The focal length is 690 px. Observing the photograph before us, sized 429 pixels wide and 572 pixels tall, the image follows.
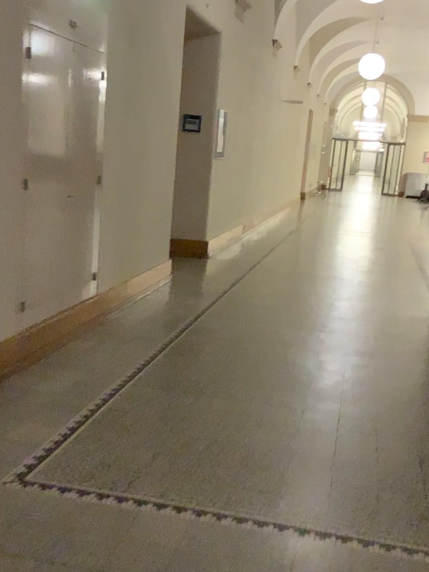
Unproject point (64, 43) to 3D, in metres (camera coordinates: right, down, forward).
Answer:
(-0.91, -1.48, 4.24)

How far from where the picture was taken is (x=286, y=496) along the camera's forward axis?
110 inches

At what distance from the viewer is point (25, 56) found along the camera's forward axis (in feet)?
12.4

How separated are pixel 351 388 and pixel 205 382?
883 millimetres

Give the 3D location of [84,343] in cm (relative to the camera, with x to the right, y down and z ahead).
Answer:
(-87, 38, 467)

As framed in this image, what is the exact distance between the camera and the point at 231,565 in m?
2.32

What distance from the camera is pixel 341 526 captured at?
8.56ft

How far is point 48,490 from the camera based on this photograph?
2.72m

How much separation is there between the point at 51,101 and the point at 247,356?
2012 millimetres

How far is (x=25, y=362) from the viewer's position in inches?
164

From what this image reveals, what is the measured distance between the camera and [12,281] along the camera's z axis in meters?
3.92

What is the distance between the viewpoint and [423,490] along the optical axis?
9.64 feet

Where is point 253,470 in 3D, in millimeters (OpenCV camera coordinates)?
(171, 802, 3006)

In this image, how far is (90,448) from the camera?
3.13m

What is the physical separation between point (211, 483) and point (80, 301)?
7.85 feet
